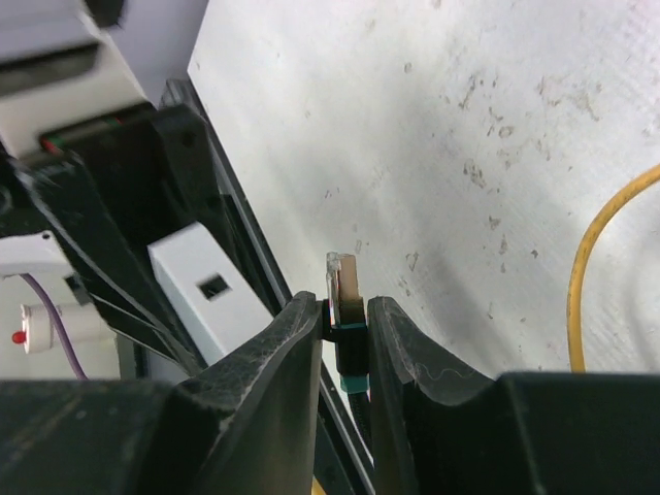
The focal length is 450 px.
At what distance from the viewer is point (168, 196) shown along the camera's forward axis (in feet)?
0.714

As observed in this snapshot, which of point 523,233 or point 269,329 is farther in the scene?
point 523,233

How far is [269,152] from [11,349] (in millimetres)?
2407

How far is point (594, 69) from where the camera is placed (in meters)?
0.228

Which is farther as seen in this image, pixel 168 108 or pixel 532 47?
pixel 532 47

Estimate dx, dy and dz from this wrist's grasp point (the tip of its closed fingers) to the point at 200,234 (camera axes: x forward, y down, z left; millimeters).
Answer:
(35, -23, 57)

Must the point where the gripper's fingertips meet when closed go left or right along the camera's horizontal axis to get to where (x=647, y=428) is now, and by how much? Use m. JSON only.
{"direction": "right", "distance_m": 0.017}

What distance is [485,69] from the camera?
27.8 centimetres

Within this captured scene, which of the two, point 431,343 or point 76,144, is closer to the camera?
point 431,343

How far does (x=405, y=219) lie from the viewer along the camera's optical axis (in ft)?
1.099

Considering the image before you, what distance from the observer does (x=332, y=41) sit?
397mm

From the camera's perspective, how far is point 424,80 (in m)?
0.317

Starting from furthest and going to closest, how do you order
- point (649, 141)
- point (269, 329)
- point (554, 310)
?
1. point (554, 310)
2. point (649, 141)
3. point (269, 329)

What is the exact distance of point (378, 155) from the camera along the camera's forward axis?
1.163 feet

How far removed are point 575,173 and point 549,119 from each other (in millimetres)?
36

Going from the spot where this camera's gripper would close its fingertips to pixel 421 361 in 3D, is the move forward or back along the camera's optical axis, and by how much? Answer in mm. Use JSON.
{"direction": "back", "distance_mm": 63}

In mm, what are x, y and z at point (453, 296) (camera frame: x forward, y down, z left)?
(303, 33, -85)

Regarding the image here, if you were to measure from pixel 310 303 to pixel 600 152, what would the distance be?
0.189 m

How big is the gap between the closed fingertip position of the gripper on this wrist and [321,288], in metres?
0.271

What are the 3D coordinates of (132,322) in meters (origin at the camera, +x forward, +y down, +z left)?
(0.235, 0.038, 0.101)

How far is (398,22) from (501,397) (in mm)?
356

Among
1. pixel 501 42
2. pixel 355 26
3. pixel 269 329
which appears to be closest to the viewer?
pixel 269 329

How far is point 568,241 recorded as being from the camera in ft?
0.790

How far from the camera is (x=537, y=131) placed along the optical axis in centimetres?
25.3

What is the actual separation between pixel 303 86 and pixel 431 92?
162 millimetres

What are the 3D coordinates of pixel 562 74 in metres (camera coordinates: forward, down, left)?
(0.240, -0.096, -0.129)

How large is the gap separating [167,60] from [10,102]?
0.548 metres
